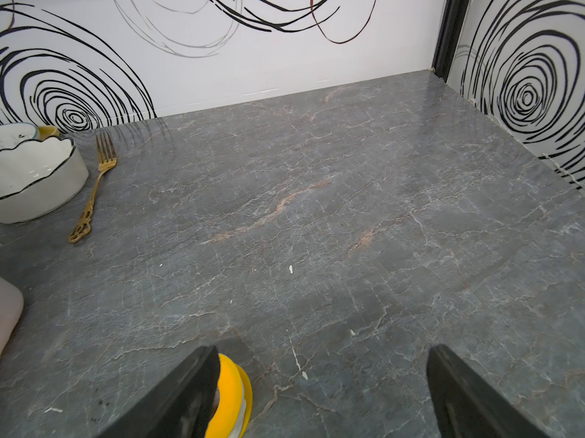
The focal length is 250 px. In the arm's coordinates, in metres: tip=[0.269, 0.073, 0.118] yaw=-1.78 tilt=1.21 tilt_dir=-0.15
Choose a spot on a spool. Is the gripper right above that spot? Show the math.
Spool: at (230, 420)
Spot straight below the gripper: (344, 405)
Offset right in the picture ≈ -0.070 m
Offset up in the picture ≈ -0.011 m
Picture right, in the arm's axes = (cos(yaw), sin(yaw)) = (cos(-1.78), sin(-1.78)) = (-0.208, -0.978)
Picture up, in the arm's axes = (-sin(yaw), cos(yaw)) = (0.978, -0.208)
Move = offset right * picture right + offset up * picture up = -0.070 * (-0.208, -0.978) + (-0.011) * (0.978, -0.208) = (0.004, 0.071) m
Target = tip + move = (0.269, 0.073) + (0.004, 0.071) = (0.273, 0.144) m
Distance to move = sqrt(0.004^2 + 0.071^2) = 0.071 m
Lined up (within 0.02 m)? 0.071 >= 0.02, so no
